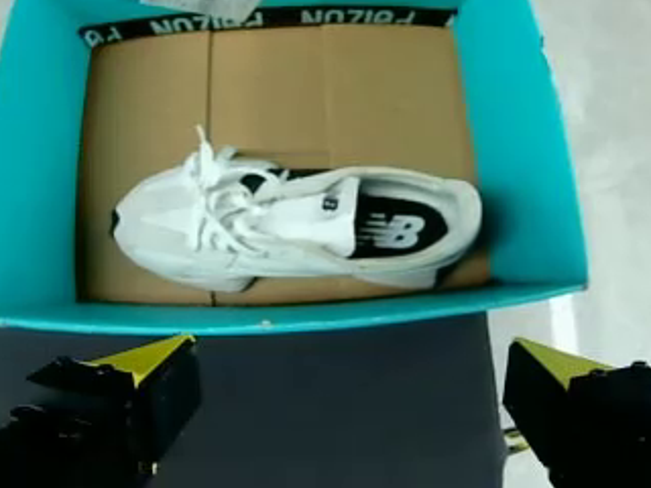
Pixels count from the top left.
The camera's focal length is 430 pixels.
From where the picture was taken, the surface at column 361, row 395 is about 0.376 m away.
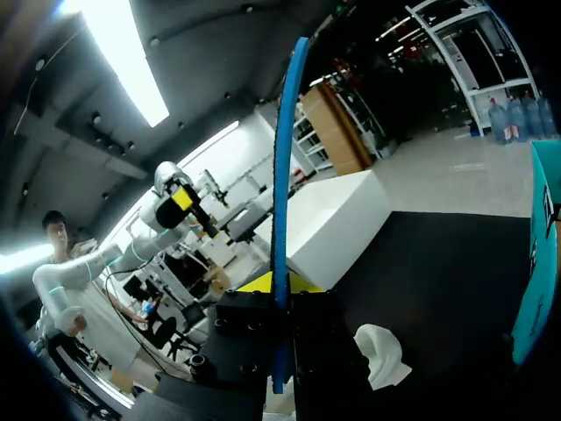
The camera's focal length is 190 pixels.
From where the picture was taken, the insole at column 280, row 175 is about 0.088 m away.
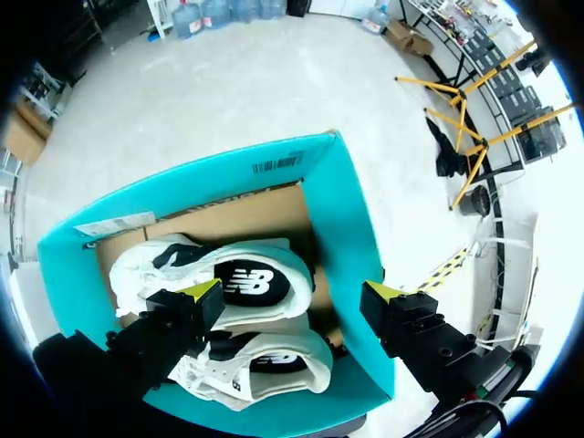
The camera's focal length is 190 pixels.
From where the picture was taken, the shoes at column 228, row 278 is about 0.210 m away.
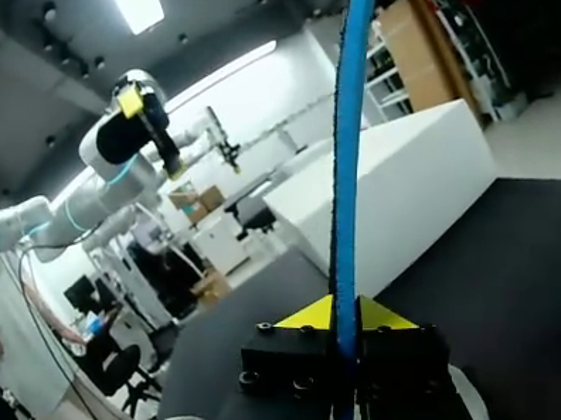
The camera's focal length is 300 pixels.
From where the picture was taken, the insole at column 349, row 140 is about 0.083 m away.
